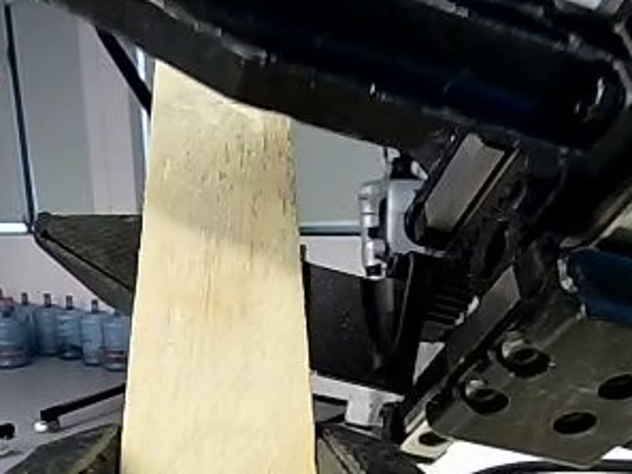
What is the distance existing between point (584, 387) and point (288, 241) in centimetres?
5.7

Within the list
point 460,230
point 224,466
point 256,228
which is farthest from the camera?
point 460,230

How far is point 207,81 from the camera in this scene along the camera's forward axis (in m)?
0.102

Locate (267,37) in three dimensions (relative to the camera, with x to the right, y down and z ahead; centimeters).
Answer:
(-0.7, -2.4, 9.0)

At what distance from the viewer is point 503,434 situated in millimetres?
123

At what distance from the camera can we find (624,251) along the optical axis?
0.109m

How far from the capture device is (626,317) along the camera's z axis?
0.105 meters

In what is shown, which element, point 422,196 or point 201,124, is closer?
point 201,124

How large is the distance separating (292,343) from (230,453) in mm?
20

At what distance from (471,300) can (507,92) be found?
5.6cm

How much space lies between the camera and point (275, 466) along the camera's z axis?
0.083 m

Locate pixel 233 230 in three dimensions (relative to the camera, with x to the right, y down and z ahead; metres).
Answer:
(-0.014, -0.001, 0.109)

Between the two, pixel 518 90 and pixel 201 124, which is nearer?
pixel 518 90

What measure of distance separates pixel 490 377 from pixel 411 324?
42 mm

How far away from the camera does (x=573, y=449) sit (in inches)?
5.02

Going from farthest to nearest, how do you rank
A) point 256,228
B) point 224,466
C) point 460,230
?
point 460,230 > point 256,228 > point 224,466

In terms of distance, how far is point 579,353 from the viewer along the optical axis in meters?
0.109

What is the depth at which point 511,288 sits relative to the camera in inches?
4.54

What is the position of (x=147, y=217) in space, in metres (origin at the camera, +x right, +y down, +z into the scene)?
(-0.028, -0.003, 0.110)

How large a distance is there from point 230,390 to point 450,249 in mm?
75

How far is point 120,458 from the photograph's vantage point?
0.082 m

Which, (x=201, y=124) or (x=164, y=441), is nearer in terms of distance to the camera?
(x=164, y=441)

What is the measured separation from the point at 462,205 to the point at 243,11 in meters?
0.072
